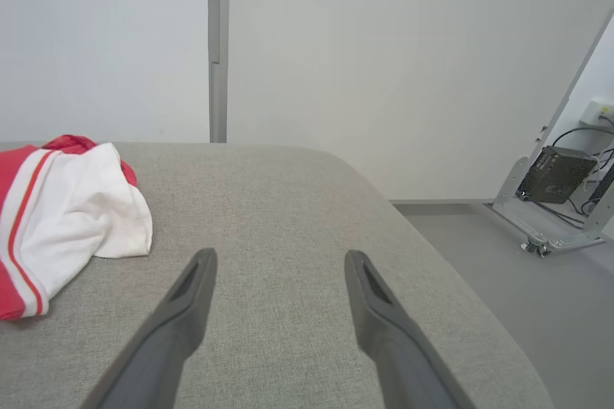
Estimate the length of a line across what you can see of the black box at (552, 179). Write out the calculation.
Real size ≈ 22.0 cm
Endpoints: (538, 201), (574, 149)
Apparent size = √((574 − 538)² + (201 − 149)²) = 63 px
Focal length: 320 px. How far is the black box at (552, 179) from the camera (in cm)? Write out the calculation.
Depth = focal length × real size ÷ apparent size = 320 × 22.0 ÷ 63 = 111.7 cm
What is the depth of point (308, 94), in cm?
76.4
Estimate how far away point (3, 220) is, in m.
0.226
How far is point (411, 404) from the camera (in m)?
0.060
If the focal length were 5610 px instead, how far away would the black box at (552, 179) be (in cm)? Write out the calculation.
Depth = focal length × real size ÷ apparent size = 5610 × 22.0 ÷ 63 = 1959.0 cm
